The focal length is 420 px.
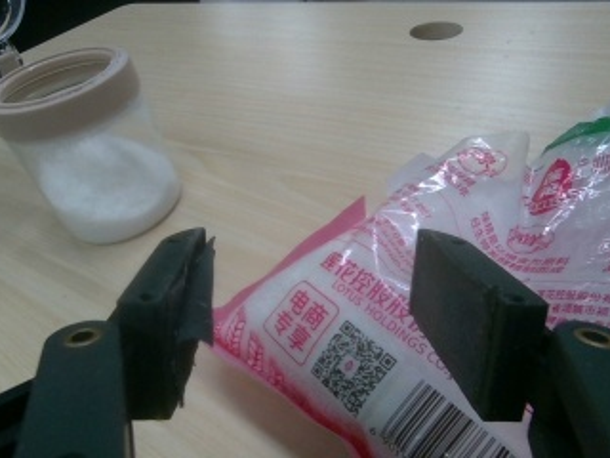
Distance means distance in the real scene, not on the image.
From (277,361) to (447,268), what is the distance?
0.258ft

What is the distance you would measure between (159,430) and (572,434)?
0.482 feet

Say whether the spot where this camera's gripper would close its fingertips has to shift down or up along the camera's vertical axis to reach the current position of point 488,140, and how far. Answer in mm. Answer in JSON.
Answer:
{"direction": "up", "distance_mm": 48}

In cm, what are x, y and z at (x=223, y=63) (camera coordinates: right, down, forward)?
(-8.4, -17.0, 42.1)

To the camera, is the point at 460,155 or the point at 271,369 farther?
the point at 460,155

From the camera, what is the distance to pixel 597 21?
1.242 feet

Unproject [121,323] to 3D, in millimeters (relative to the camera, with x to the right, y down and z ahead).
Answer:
(-30, 15, 65)

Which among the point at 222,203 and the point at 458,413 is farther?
the point at 222,203

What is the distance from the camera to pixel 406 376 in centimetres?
11.9

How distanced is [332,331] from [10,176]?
0.316m

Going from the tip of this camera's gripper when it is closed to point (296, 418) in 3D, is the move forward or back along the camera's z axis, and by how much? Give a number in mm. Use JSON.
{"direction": "forward", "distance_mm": 48}

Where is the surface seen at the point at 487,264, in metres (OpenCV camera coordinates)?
(0.036, 0.007, 0.085)

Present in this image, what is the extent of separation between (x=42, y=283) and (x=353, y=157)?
0.206 meters

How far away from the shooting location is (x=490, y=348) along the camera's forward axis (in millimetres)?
74

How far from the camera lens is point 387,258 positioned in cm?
14.6

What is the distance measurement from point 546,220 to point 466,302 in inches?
5.01

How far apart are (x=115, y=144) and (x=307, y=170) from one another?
120 mm

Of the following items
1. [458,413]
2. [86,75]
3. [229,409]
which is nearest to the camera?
[458,413]

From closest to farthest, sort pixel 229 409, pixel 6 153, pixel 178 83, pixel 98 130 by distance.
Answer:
pixel 229 409, pixel 98 130, pixel 6 153, pixel 178 83

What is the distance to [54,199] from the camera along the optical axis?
0.721ft

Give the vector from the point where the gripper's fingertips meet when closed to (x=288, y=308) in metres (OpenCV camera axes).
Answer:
(-0.006, 0.019, 0.034)

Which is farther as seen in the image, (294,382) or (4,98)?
(4,98)

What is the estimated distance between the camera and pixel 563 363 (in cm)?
6.6

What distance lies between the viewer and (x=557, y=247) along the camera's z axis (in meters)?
0.169

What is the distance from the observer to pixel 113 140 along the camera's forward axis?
0.205 metres

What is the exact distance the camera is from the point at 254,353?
155 millimetres

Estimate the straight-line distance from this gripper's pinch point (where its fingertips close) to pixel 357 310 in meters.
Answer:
0.032
